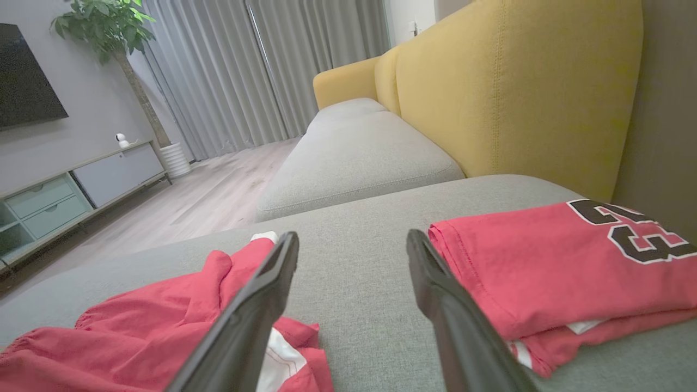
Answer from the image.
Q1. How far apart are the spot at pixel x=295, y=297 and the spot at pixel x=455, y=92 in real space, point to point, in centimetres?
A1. about 62.8 cm

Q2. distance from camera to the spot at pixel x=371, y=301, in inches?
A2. about 10.3 in

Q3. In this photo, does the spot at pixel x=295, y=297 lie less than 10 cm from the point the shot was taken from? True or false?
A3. false

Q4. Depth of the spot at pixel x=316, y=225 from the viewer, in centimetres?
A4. about 42.5 cm

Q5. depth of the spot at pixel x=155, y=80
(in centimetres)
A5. about 329.8 cm

